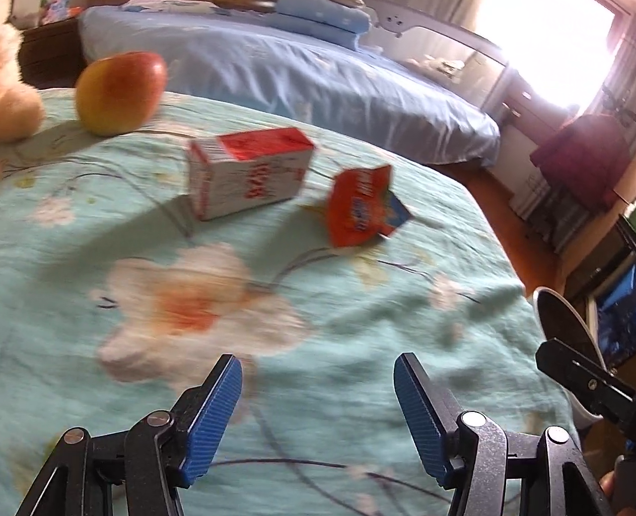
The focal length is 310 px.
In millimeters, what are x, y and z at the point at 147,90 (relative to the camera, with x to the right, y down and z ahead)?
(-145, -149, 212)

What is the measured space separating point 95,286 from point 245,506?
0.127 meters

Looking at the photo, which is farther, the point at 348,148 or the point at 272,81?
the point at 272,81

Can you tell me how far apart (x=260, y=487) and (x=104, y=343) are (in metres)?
0.093

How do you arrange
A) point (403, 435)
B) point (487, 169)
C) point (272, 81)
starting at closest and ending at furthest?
point (403, 435), point (272, 81), point (487, 169)

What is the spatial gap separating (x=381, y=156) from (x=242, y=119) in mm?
170

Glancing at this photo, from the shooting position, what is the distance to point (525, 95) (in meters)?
1.852

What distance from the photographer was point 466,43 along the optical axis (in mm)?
1424

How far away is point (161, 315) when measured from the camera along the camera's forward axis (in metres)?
0.136

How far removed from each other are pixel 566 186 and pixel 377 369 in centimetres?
228.3

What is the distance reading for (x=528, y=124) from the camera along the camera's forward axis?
75.70 inches

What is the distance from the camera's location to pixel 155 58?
0.211 meters

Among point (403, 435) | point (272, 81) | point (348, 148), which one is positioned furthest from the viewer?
point (272, 81)

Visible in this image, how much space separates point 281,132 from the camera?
20.9 centimetres

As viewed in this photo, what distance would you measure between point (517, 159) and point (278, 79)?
244.6 centimetres

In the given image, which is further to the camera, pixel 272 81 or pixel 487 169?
pixel 487 169

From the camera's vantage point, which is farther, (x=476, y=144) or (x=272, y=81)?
(x=476, y=144)

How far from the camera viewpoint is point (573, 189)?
1520 mm

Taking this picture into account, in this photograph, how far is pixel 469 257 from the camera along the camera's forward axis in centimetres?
27.2

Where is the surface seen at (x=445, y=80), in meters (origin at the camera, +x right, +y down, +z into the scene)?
(0.798, -1.128, 1.607)

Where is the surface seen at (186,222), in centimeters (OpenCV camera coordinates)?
(-8.3, -2.4, 18.5)

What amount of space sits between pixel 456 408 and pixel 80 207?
22.9 cm

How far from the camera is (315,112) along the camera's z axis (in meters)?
0.506
